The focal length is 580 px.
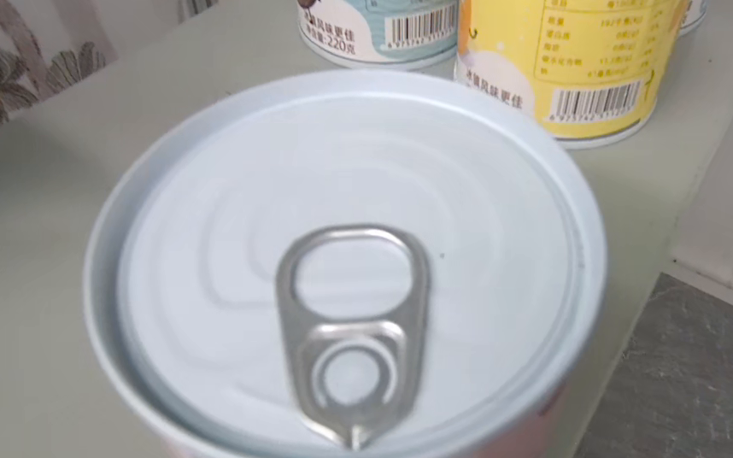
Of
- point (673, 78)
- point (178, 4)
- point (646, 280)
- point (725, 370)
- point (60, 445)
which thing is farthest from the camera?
point (178, 4)

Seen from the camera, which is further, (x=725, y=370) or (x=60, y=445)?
(x=725, y=370)

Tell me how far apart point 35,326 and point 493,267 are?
0.13 m

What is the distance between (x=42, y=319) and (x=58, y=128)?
0.08 m

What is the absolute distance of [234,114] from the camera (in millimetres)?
111

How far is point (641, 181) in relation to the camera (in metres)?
0.18

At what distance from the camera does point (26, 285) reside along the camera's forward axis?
16.6 cm

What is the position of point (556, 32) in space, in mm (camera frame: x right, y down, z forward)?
(56, -53, 169)

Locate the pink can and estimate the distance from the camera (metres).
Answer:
[340,337], 0.078 metres

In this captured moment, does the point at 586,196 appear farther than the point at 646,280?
No

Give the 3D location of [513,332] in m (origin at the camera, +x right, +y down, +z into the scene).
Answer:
(0.020, 0.013, 0.078)

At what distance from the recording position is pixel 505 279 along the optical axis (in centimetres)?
8.4

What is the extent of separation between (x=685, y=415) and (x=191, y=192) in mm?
533

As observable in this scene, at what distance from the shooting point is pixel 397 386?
0.07 meters

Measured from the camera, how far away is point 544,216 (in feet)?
0.30

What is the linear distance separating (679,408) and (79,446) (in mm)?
515

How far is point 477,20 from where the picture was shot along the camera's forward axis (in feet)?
0.61

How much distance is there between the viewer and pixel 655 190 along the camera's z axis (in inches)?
7.02
